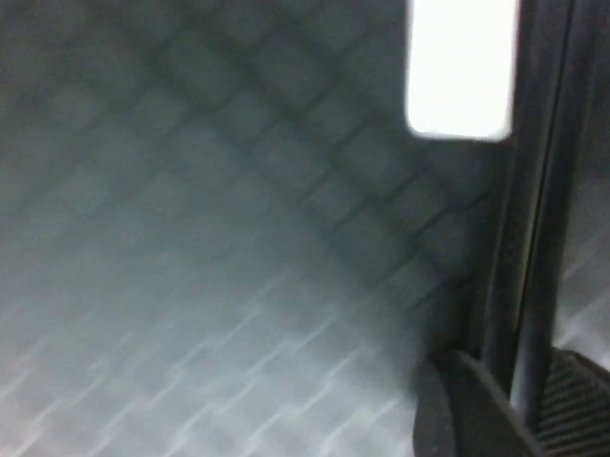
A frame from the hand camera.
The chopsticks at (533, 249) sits 4.6 in from the camera.
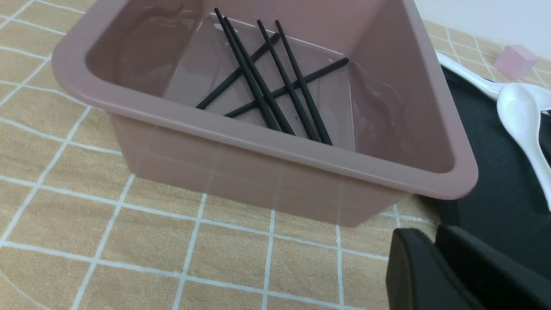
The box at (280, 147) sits 7.2 in from the camera.
